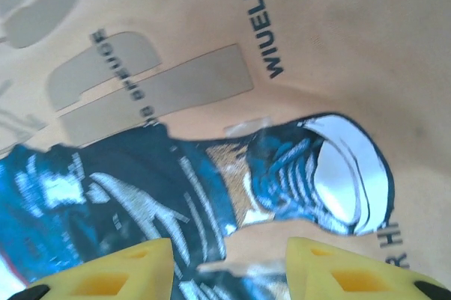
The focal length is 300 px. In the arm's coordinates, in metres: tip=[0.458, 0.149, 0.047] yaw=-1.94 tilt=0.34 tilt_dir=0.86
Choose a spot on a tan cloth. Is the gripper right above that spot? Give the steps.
Tan cloth: at (371, 43)
Going straight down, the gripper lands at: (253, 198)
Gap right in the picture ≈ 0.037 m
Gap up in the picture ≈ 0.063 m
Picture right, in the arm's axes = (cos(yaw), sin(yaw)) = (cos(-1.94), sin(-1.94)) = (-0.361, -0.933)
Picture up, in the arm's axes = (-sin(yaw), cos(yaw)) = (0.933, -0.361)
Move = gap right × picture right + gap up × picture up = 0.037 × (-0.361, -0.933) + 0.063 × (0.933, -0.361) = (0.045, -0.057) m
Target = tip + move = (0.458, 0.149) + (0.045, -0.057) = (0.503, 0.092) m
Length of the move = √(0.045² + (-0.057)²) = 0.073 m
Lined up (within 0.02 m)? 0.073 ≥ 0.02, so no
